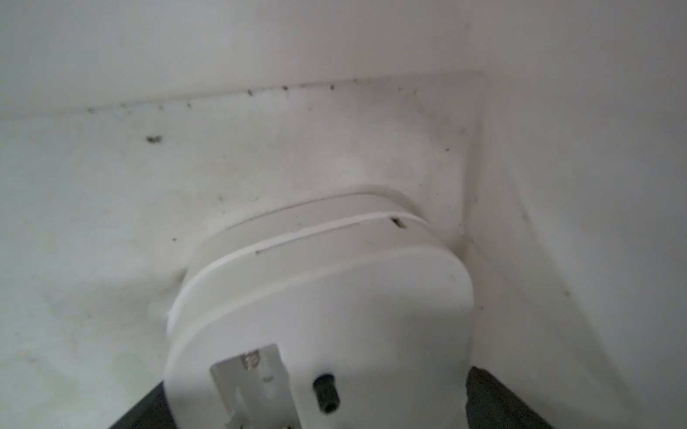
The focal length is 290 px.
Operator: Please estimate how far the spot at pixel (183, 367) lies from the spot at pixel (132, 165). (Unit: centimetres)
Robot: Best guess: 5.2 cm.
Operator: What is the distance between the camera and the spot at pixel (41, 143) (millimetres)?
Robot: 71 mm, roughly.
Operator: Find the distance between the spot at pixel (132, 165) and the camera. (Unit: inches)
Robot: It's about 3.1 in away.
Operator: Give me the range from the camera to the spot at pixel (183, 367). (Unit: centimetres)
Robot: 7.4 cm or so.
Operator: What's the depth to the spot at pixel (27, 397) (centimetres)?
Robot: Estimated at 9.3 cm.
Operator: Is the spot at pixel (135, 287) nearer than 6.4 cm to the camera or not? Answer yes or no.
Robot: No
